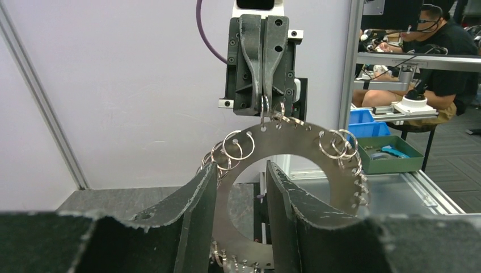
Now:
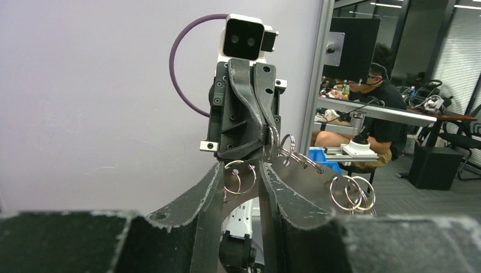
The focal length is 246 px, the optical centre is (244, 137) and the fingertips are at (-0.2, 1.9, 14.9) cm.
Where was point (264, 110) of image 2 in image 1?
[264, 74]
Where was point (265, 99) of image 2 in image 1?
[272, 59]
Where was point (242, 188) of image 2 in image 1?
[243, 153]
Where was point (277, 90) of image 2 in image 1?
[293, 42]
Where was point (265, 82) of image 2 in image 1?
[276, 38]
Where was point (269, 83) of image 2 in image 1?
[279, 39]
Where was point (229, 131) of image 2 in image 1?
[241, 90]
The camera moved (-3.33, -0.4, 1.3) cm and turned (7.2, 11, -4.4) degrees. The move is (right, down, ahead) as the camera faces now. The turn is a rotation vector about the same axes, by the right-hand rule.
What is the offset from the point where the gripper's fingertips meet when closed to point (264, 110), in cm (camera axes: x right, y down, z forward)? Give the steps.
Match in image 1: (264, 74)
Lens distortion: small
Without the rotation = (264, 74) rotated by (-7.2, -11, 4.4) degrees = (220, 106)
Shift in x = 220 - 264 = -44 px
Pixels from centre = 220 - 244 = -24 px
Depth = (focal length * move right - pixels from centre * move ahead) / shift = (246 * (-3.33) - (-24) * 1.3) / (-44) = (-819.18 - (-31.2)) / (-44) = -787.98 / (-44) = 17.9 cm
Right of the camera = (x - centre x) * depth / focal length = (264 - 244) * 17.9 / 246 = 1.5 cm
Down from the camera = (y - centre y) * depth / focal length = (110 - 137) * 17.9 / 246 = -2.0 cm
From the fingertips = (right, down, depth) - fingertips = (1.5, -2.0, 17.9) - (-0.2, 1.9, 14.9) = (1.7, -3.9, 3.0) cm
If I closed now, would that point be between the fingertips? no
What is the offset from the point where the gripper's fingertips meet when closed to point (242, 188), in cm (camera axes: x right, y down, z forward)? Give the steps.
Match in image 1: (243, 153)
Lens distortion: small
Without the rotation = (243, 153) rotated by (-7.2, -11, 4.4) degrees = (192, 183)
Shift in x = 192 - 242 = -50 px
Pixels from centre = 192 - 244 = -52 px
Depth = (focal length * move right - pixels from centre * move ahead) / shift = (246 * (-3.33) - (-52) * 1.3) / (-50) = (-819.18 - (-67.6)) / (-50) = -751.58 / (-50) = 15.0 cm
Right of the camera = (x - centre x) * depth / focal length = (242 - 244) * 15.0 / 246 = -0.1 cm
Down from the camera = (y - centre y) * depth / focal length = (188 - 137) * 15.0 / 246 = 3.1 cm
From the fingertips = (right, down, depth) - fingertips = (-0.1, 3.1, 15.0) - (-0.2, 1.9, 14.9) = (0.1, 1.2, 0.1) cm
If I closed now, would that point be between the fingertips? yes
